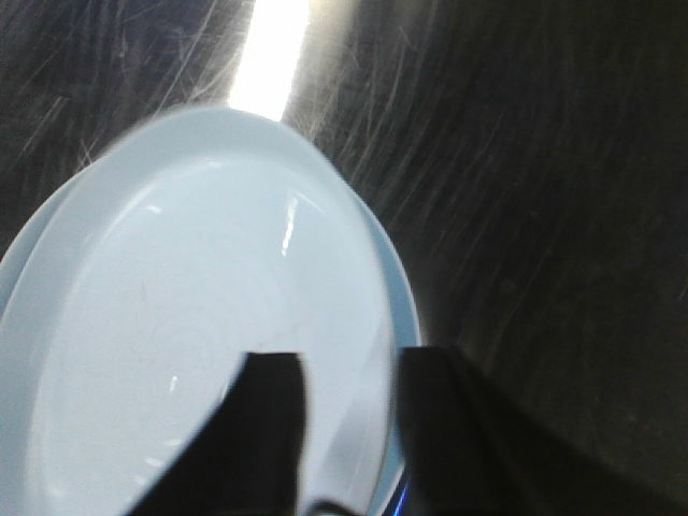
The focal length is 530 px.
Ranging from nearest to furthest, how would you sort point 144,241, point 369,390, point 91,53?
point 369,390, point 144,241, point 91,53

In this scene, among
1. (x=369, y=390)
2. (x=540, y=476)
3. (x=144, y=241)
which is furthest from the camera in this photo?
(x=144, y=241)

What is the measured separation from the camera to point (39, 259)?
0.227m

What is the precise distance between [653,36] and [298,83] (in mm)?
156

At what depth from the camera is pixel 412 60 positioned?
251 mm

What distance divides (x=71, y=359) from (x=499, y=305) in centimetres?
18.4

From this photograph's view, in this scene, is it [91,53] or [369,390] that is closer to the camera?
[369,390]

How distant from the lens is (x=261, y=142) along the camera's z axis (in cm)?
21.3

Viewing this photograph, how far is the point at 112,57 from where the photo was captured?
299 mm

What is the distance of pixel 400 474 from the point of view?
169 millimetres

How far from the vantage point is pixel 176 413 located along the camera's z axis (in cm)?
20.3

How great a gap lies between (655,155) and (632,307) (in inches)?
2.48

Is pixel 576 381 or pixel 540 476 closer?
pixel 540 476

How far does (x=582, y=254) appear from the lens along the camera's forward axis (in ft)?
0.682

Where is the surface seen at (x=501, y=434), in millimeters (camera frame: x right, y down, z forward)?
(23, 29, 80)

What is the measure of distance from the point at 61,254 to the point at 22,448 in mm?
78

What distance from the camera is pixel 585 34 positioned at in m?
0.231

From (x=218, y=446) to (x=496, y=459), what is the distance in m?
0.040

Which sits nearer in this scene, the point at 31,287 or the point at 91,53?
the point at 31,287

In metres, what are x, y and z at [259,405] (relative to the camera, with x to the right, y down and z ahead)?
(-0.015, 0.028, 0.090)

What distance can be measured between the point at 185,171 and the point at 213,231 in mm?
27

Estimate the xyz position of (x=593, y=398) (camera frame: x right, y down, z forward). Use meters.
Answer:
(0.088, 0.057, 0.192)

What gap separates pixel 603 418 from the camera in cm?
19.0
